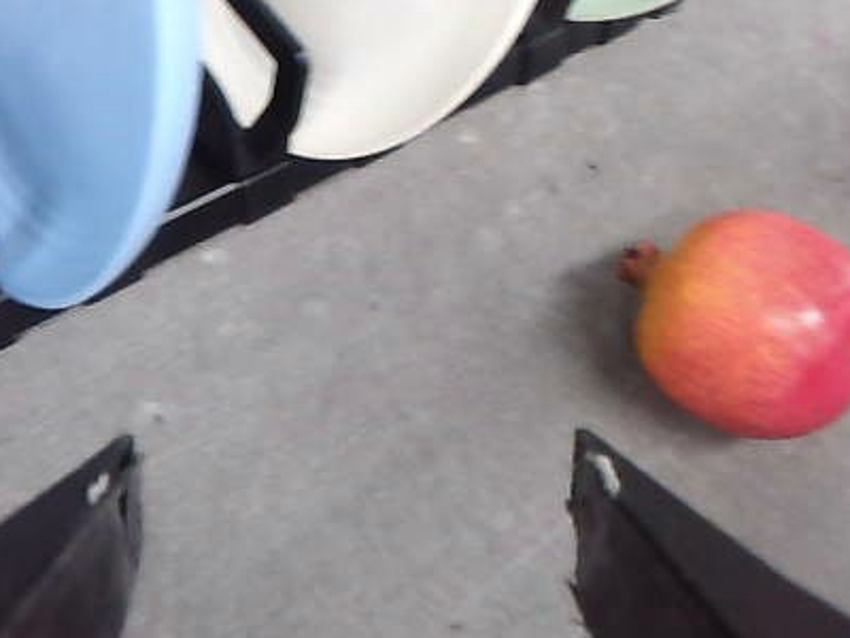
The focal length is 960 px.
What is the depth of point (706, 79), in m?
0.473
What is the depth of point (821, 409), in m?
0.325
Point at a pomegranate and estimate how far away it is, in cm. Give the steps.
Position in the image: (759, 324)
Edge pixels: (722, 216), (795, 434)
Size in pixels = √((795 − 722)² + (434 − 216)²) = 230 px
True size ≈ 7.8 cm
Distance = focal length × true size ÷ size in pixels = 960 × 7.8 ÷ 230 = 32.6 cm
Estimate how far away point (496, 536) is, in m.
0.336
